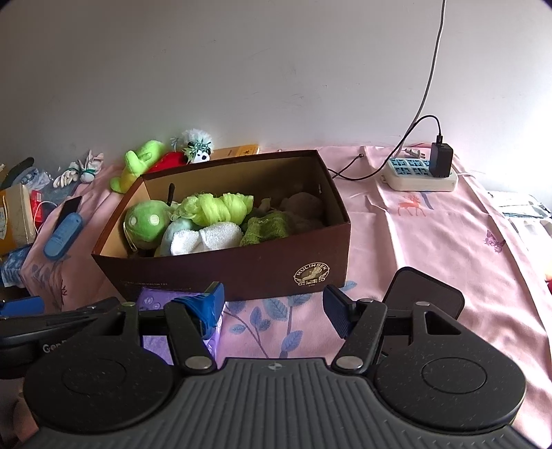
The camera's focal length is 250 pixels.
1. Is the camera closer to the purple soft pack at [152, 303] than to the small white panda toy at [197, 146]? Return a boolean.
true
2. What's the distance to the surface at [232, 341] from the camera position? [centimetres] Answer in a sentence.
From where the picture was taken, the surface at [232, 341] is about 28.9 centimetres away.
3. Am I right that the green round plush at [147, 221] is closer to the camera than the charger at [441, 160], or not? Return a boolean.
true
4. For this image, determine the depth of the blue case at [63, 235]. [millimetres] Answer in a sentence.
The camera is separated from the blue case at [63, 235] by 473 millimetres.
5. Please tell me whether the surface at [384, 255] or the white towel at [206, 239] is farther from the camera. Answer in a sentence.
As for the surface at [384, 255] and the white towel at [206, 239], the farther away is the surface at [384, 255].
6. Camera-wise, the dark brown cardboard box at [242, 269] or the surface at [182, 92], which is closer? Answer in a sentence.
Comparing how far the dark brown cardboard box at [242, 269] and the surface at [182, 92] are from the camera, the nearer is the dark brown cardboard box at [242, 269].
